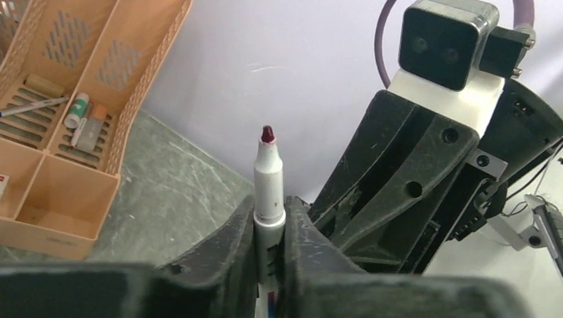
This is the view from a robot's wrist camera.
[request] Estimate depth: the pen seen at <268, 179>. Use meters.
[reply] 0.098 meters.
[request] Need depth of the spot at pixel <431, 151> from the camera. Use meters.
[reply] 0.171 meters.
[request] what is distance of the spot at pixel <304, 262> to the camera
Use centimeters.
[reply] 7.9 centimeters.
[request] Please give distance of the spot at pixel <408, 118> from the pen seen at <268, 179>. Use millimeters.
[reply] 113 millimeters.
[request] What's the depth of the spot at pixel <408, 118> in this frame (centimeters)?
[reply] 18.4 centimeters.
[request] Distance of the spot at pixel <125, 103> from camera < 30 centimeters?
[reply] No.
